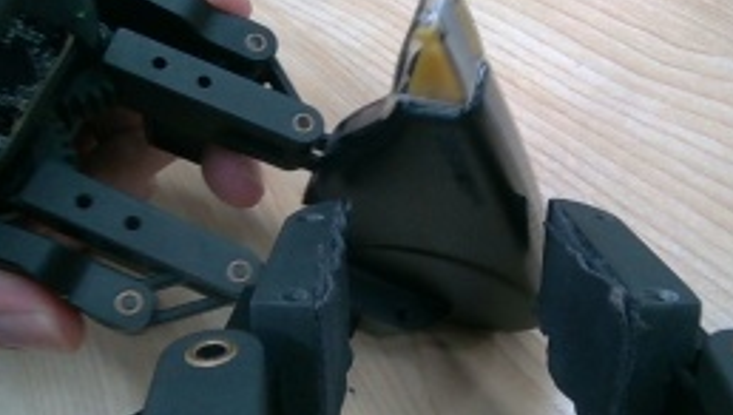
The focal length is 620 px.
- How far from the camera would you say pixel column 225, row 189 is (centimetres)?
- About 16.4 centimetres
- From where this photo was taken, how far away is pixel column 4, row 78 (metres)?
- About 0.124 metres
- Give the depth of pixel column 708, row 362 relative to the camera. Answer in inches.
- About 2.5 inches
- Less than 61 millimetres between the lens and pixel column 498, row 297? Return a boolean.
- False
